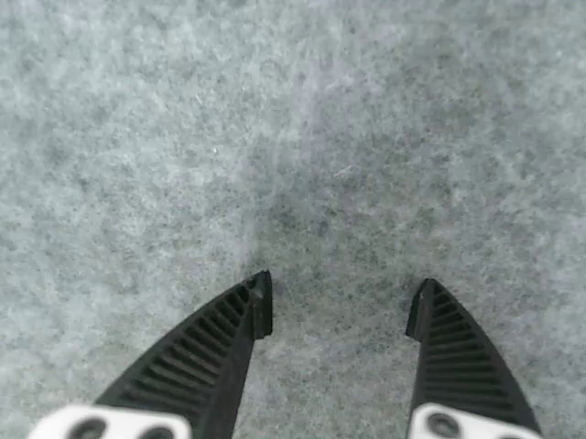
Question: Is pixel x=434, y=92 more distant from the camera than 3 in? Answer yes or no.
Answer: Yes

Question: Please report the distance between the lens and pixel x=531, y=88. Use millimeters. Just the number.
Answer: 115

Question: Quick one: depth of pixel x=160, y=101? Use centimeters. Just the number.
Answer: 12.0

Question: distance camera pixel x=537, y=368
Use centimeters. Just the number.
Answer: 12.5

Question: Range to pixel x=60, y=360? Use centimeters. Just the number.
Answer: 12.9

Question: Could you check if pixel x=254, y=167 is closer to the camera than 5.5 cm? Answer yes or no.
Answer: No

